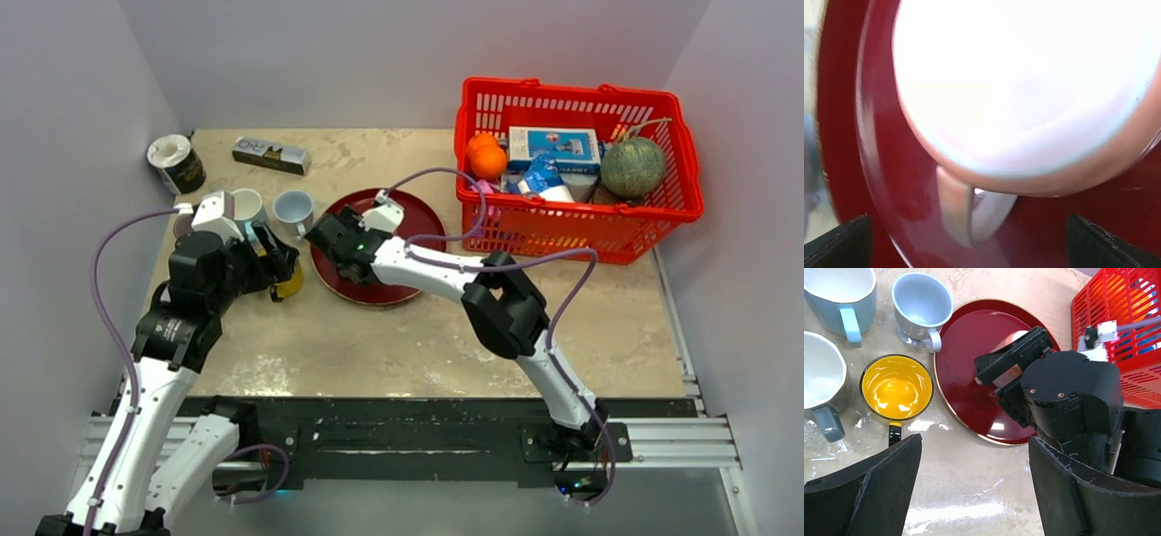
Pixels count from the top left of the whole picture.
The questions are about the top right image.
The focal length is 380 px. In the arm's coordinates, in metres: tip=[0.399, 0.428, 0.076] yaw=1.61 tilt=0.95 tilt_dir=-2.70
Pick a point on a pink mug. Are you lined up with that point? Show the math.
Pink mug: at (1040, 61)
Going straight down, the gripper lands at: (1014, 213)
Offset right in the picture ≈ 0.044 m
Offset up in the picture ≈ 0.048 m
Picture right, in the arm's axes = (cos(yaw), sin(yaw)) = (cos(1.61), sin(1.61)) = (-0.039, 0.999)
Picture up, in the arm's axes = (-sin(yaw), cos(yaw)) = (-0.999, -0.039)
Move = offset right × picture right + offset up × picture up = 0.044 × (-0.039, 0.999) + 0.048 × (-0.999, -0.039) = (-0.050, 0.042) m
Target = tip + move = (0.399, 0.428) + (-0.050, 0.042) = (0.349, 0.470) m
Distance to move = √((-0.050)² + 0.042²) = 0.065 m
Lined up (within 0.02 m)? 0.065 ≥ 0.02, so no
